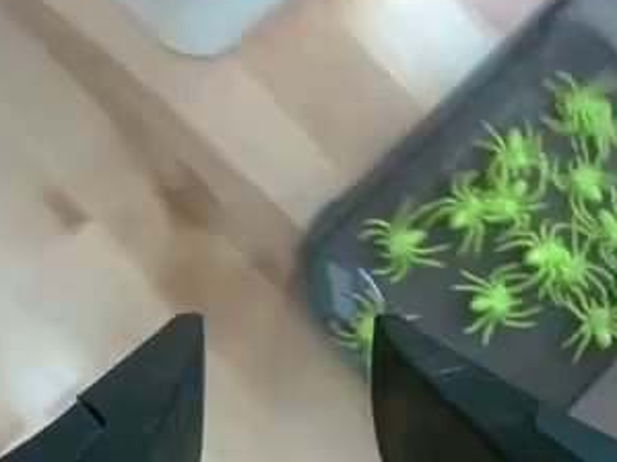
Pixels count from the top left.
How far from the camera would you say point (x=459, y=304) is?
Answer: About 27.3cm.
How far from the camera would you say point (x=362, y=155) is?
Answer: About 28.1cm.
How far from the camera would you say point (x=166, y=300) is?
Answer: About 26.1cm.
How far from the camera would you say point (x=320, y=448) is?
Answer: About 26.4cm.
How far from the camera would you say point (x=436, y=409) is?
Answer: About 8.1cm.
